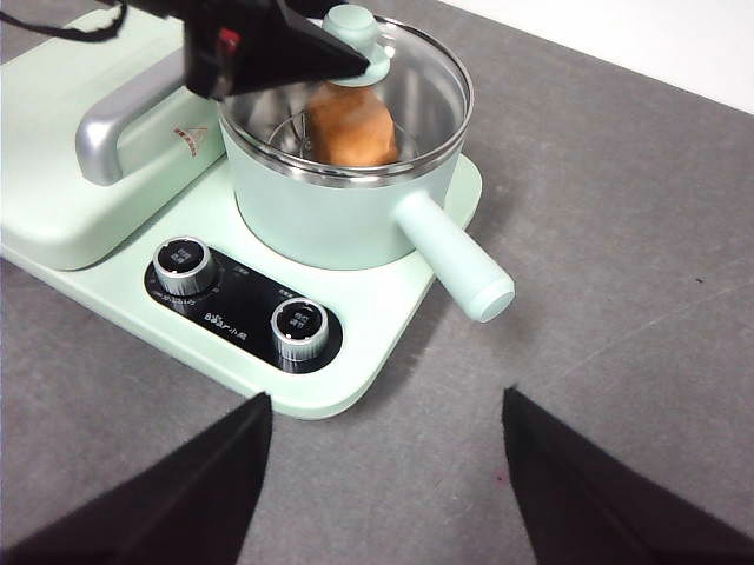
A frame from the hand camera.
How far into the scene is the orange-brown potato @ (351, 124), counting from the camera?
32.3 cm
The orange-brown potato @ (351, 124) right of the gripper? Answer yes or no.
no
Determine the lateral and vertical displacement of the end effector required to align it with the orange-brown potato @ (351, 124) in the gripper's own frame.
2.2 cm left; 4.4 cm up
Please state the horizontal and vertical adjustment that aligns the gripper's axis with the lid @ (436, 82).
3.3 cm right; 6.7 cm up
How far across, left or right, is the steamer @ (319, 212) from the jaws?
4.0 cm left
